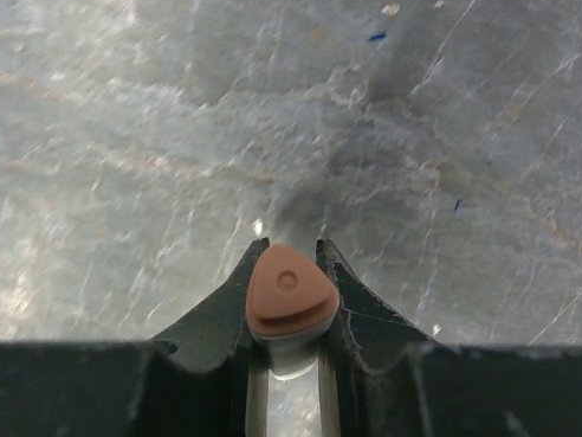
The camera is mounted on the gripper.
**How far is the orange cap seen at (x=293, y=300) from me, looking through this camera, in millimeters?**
96 millimeters

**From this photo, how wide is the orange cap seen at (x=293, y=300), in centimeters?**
1.7 centimeters

